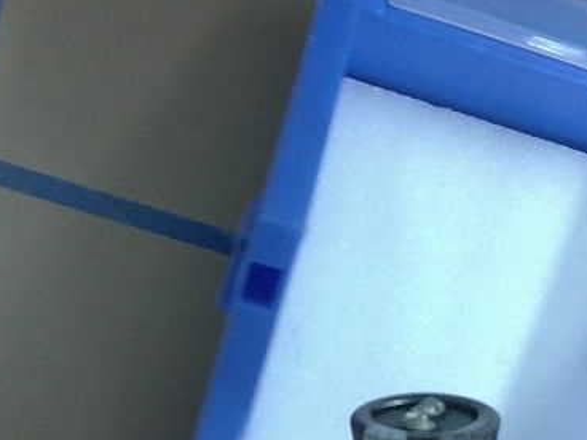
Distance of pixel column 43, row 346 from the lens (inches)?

13 inches

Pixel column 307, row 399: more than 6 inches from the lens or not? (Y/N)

Y

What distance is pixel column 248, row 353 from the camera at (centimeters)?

23 centimeters

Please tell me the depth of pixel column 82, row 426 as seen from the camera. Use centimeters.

33 centimeters

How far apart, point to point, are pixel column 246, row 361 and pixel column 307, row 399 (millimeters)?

102 millimeters

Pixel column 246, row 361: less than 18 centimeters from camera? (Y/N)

N

